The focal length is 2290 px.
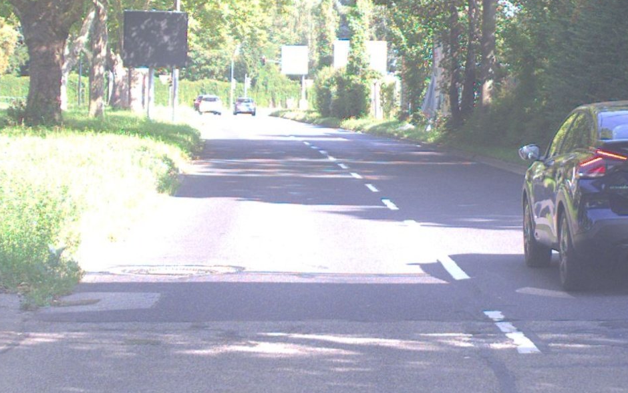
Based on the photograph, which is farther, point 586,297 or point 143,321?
point 586,297

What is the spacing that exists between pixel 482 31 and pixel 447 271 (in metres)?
47.3

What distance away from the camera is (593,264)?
17.7 meters

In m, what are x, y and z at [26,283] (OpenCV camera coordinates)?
(-2.33, 0.70, 18.64)

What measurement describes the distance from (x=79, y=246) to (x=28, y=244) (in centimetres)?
138

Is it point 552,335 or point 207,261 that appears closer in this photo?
point 552,335

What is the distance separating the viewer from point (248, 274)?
20.1 metres

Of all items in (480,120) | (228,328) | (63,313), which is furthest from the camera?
(480,120)

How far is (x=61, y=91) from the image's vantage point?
5935cm

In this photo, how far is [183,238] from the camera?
2472 centimetres

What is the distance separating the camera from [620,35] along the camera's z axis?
3858 cm

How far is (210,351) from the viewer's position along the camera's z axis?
13.8 meters

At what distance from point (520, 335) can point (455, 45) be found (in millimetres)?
53392

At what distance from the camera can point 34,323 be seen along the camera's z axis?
15.9 meters

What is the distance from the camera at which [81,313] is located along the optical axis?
54.8ft

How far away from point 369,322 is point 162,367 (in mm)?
3028

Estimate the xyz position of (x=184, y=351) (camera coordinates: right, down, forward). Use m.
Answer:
(-0.77, 0.92, 13.74)

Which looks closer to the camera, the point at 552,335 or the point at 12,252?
the point at 552,335

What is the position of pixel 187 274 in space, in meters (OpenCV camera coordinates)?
(-1.11, 0.68, 20.12)

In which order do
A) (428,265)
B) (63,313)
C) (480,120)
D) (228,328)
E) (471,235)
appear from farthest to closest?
(480,120) → (471,235) → (428,265) → (63,313) → (228,328)

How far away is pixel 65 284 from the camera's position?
61.0ft

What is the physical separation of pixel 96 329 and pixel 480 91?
53587 mm

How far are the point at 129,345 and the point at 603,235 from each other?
15.0 ft
